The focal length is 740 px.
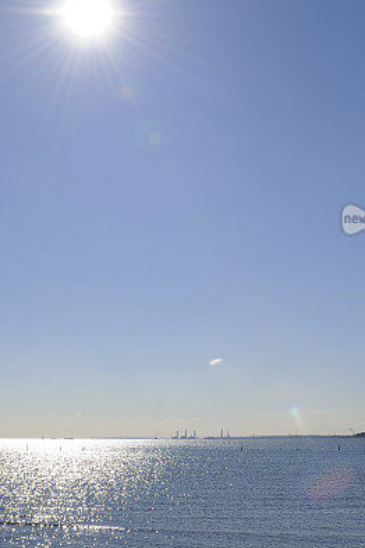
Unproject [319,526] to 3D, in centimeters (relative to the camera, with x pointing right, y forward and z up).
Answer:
(1084, 6022, -1988)

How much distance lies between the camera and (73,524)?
66298 mm

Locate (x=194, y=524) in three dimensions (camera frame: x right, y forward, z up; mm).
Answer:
(992, 62851, -20599)

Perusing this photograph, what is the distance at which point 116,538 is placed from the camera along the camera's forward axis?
182ft

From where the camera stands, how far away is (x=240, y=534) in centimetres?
5555

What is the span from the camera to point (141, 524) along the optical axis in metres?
64.3

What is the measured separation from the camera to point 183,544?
50948 millimetres

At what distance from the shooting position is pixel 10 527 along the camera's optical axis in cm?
6476

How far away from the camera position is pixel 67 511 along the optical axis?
80.5 m

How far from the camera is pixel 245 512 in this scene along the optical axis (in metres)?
73.2

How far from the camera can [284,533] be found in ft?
183
